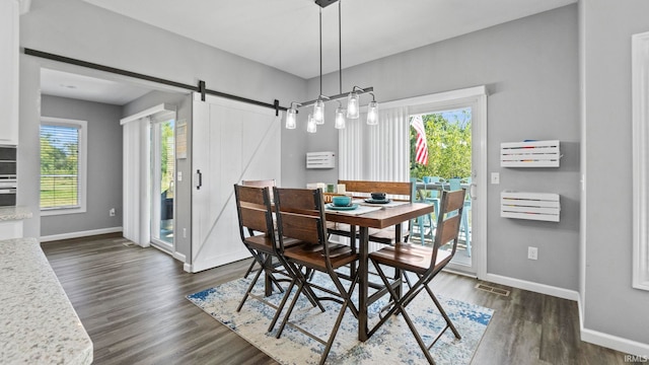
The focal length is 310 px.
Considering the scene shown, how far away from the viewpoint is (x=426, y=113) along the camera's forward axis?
11.8 ft

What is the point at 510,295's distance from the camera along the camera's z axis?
9.17 ft

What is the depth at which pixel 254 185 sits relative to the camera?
11.3 feet

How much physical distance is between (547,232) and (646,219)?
997 mm

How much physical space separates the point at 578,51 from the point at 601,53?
0.78m

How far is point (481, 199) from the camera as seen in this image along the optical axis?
3154 mm

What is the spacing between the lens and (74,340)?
0.45 meters

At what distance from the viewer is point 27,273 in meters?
0.77

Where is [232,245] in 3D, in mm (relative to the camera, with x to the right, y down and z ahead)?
(-1165, 805, 3881)

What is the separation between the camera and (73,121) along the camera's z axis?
5254 millimetres

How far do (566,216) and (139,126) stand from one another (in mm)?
5582

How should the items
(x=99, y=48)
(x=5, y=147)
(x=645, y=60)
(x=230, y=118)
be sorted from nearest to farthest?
(x=645, y=60) < (x=5, y=147) < (x=99, y=48) < (x=230, y=118)

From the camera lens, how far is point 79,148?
17.5 feet

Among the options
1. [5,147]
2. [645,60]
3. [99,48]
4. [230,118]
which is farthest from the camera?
[230,118]

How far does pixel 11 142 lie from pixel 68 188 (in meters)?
3.86

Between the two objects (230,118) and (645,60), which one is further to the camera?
(230,118)

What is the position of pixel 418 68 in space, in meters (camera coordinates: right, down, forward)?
(1.10, -1.34, 3.59)

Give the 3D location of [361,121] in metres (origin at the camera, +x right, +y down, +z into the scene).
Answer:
(0.50, -0.83, 4.15)

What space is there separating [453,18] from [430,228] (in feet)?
7.56

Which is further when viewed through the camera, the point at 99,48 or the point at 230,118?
the point at 230,118

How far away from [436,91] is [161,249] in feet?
13.8

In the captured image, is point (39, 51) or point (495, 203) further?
point (495, 203)

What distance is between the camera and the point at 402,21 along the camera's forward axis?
118 inches
